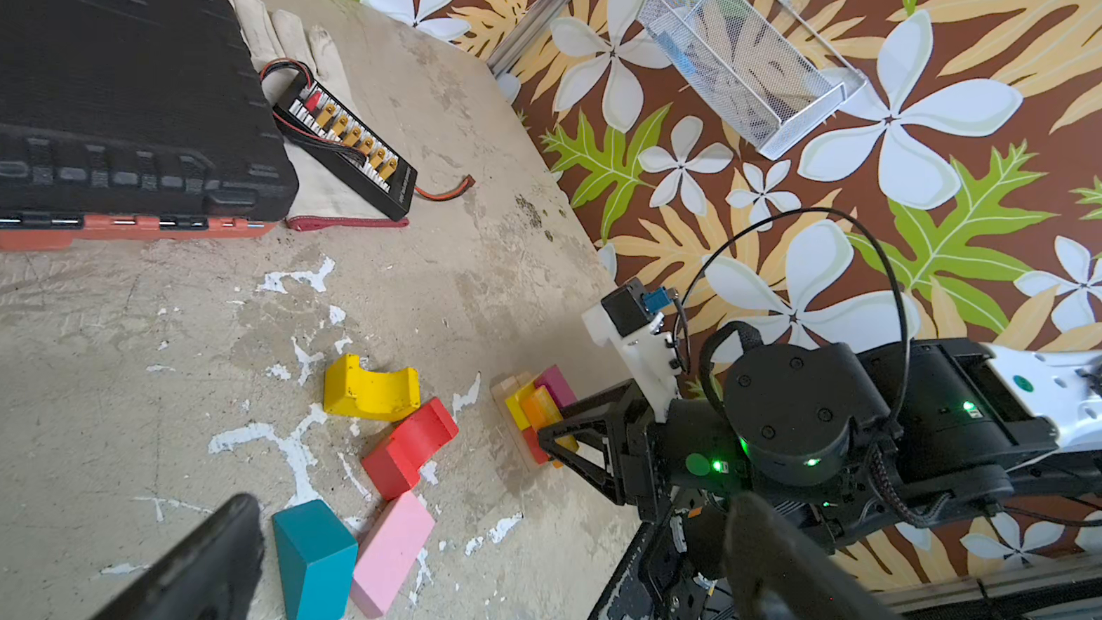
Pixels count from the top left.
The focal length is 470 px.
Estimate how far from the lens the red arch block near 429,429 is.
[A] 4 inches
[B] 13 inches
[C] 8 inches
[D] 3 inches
B
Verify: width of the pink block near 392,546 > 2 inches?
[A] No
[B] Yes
A
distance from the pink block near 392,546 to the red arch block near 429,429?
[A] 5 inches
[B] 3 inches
B
